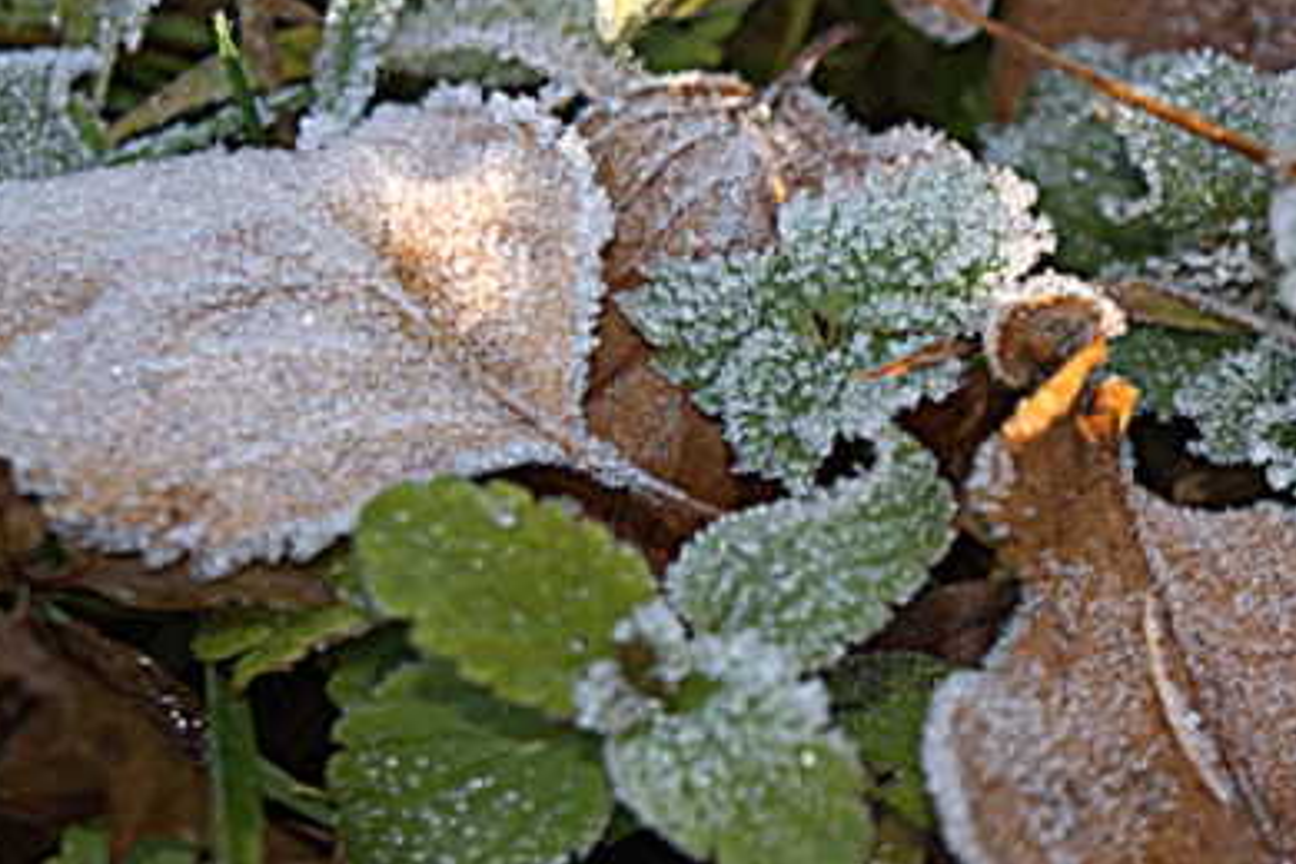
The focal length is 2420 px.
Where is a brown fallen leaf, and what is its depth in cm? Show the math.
Location: (699, 214)
Edge pixels: (629, 456), (749, 88)
Size in the image = √((749 - 629)² + (456 - 88)²) = 387 px
Physical size ≈ 2.8 cm
Distance = focal length × physical size / size in the image = 2420 × 2.8 / 387 = 17.5 cm
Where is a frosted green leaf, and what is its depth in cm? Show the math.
Location: (839, 307)
Edge pixels: (692, 393), (1031, 194)
Size in the image = √((1031 - 692)² + (393 - 194)²) = 393 px
Physical size ≈ 2.6 cm
Distance = focal length × physical size / size in the image = 2420 × 2.6 / 393 = 16.0 cm
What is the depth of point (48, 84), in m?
0.180
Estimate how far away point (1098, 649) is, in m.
0.151
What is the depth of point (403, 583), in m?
0.140
